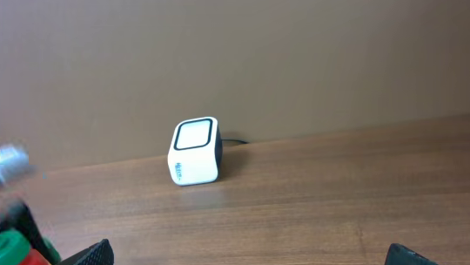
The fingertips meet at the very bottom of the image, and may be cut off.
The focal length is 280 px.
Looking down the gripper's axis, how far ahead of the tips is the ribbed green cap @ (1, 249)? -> 10.6 cm.
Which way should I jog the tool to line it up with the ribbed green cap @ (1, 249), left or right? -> Left.
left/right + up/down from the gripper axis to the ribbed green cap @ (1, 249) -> 20.8 cm to the left; 9.9 cm down.
